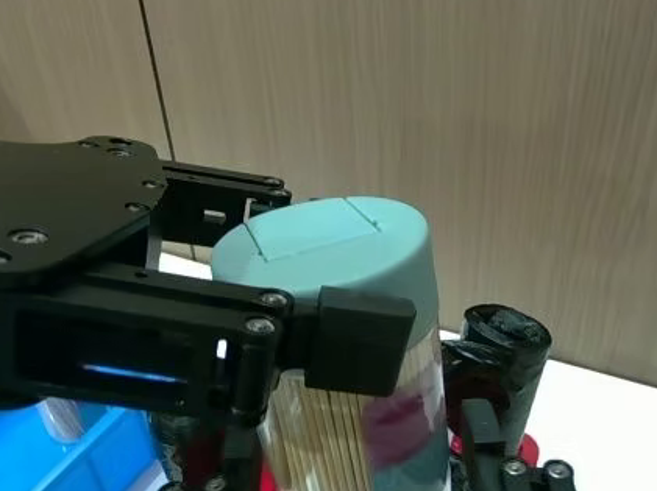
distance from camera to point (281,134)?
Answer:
55.8cm
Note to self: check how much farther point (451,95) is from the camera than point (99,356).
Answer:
36.2cm
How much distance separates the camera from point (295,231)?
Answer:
13.2cm
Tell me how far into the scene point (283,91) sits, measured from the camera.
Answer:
53.4cm
